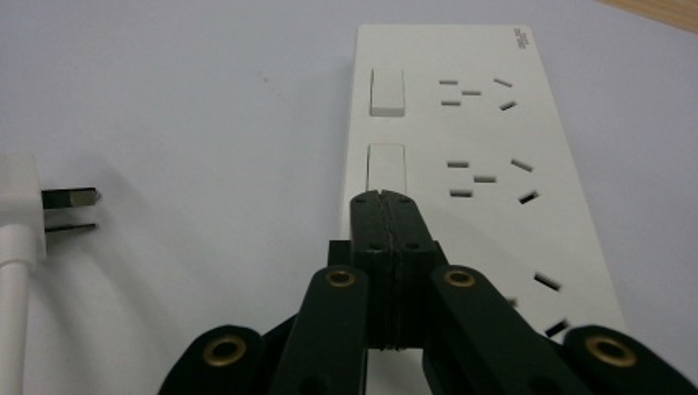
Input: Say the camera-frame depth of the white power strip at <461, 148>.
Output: 135 mm
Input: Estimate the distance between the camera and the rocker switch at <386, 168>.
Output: 132 mm
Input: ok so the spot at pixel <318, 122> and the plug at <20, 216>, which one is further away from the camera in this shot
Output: the spot at pixel <318, 122>
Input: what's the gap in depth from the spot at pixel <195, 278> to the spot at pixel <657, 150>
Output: 23 mm
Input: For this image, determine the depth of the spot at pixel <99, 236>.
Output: 150 mm
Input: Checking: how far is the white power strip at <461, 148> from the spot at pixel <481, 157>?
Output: 8 mm
